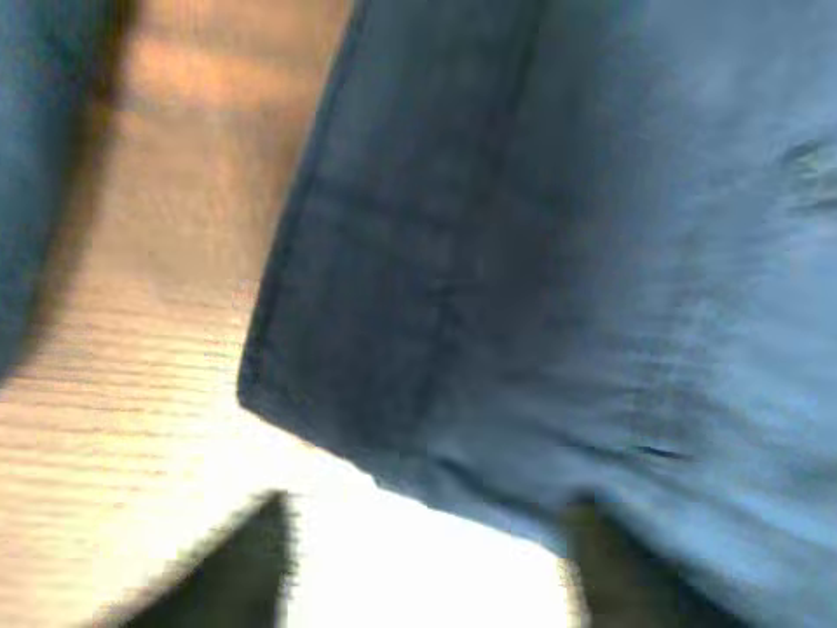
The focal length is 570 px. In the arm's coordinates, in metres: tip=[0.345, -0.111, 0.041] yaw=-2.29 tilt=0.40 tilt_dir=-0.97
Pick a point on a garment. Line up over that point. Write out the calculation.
Garment: pixel (623, 293)
Where the gripper would land: (411, 450)
Error right in the image ≈ 0.049 m
Error up in the image ≈ 0.037 m
Image right, in the arm's axes = (cos(yaw), sin(yaw)) = (cos(-2.29), sin(-2.29)) = (-0.659, -0.752)
Image up, in the arm's axes = (-sin(yaw), cos(yaw)) = (0.752, -0.659)
Move = error right × image right + error up × image up = 0.049 × (-0.659, -0.752) + 0.037 × (0.752, -0.659) = (-0.004, -0.061) m
Target = tip + move = (0.345, -0.111) + (-0.004, -0.061) = (0.341, -0.172) m
Distance to move = √((-0.004)² + (-0.061)²) = 0.061 m
Lined up before moving (within 0.02 m)? 0.061 ≥ 0.02, so no
